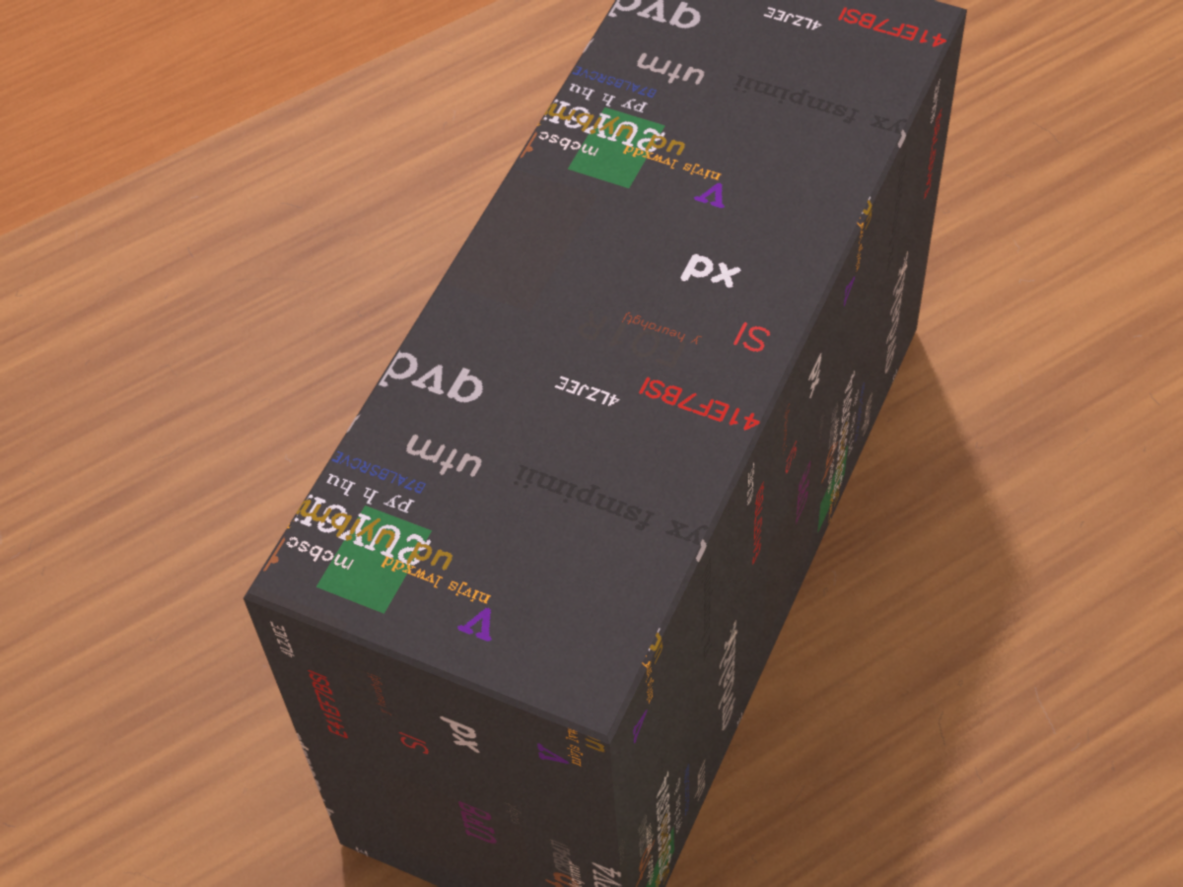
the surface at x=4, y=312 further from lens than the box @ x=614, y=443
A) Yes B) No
A
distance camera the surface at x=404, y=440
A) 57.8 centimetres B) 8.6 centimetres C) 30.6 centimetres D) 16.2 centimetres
C
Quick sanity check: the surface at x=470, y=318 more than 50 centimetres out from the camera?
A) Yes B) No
B
